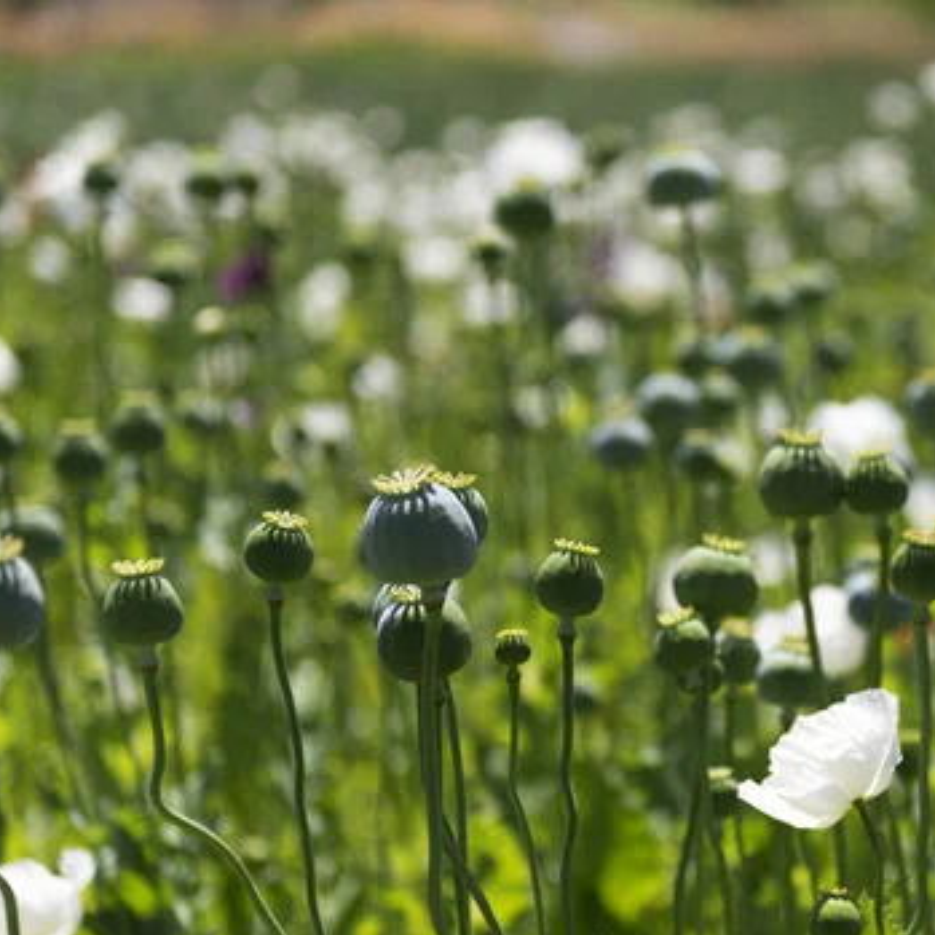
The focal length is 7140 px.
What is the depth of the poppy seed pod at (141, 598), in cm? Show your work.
Opposite edges: (141, 558), (141, 650)
Actual size ≈ 3.7 cm
Size in pixels = 650 - 558 = 92 px
Distance from the camera = focal length × actual size / size in pixels = 7140 × 3.7 / 92 = 287.2 cm
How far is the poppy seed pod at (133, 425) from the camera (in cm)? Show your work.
Opposite edges: (137, 393), (137, 457)
Actual size ≈ 3.1 cm
Size in pixels = 457 - 393 = 64 px
Distance from the camera = focal length × actual size / size in pixels = 7140 × 3.1 / 64 = 345.8 cm
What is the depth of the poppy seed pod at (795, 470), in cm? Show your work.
Opposite edges: (800, 432), (800, 521)
Actual size ≈ 3.8 cm
Size in pixels = 521 - 432 = 89 px
Distance from the camera = focal length × actual size / size in pixels = 7140 × 3.8 / 89 = 304.9 cm
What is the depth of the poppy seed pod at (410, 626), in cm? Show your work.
Opposite edges: (374, 635), (472, 635)
Actual size ≈ 3.9 cm
Size in pixels = 472 - 374 = 98 px
Distance from the camera = focal length × actual size / size in pixels = 7140 × 3.9 / 98 = 284.1 cm
